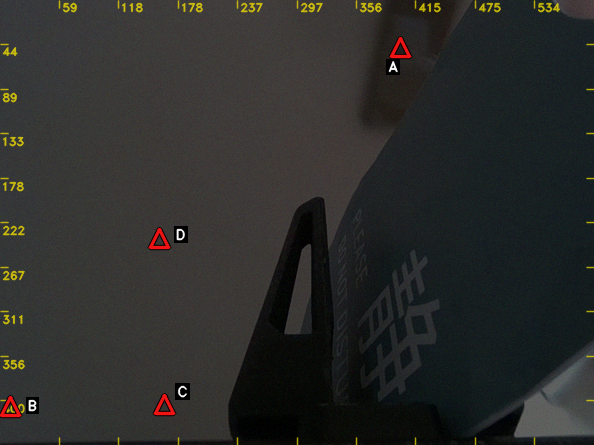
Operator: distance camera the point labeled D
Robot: about 49.8 centimeters
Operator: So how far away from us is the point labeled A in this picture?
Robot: about 42.2 centimeters
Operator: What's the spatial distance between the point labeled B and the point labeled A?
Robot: about 74.1 centimeters
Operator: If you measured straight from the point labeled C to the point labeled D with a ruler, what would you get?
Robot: about 33.8 centimeters
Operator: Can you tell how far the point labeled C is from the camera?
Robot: about 67.1 centimeters
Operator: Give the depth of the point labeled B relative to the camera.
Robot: about 61.2 centimeters
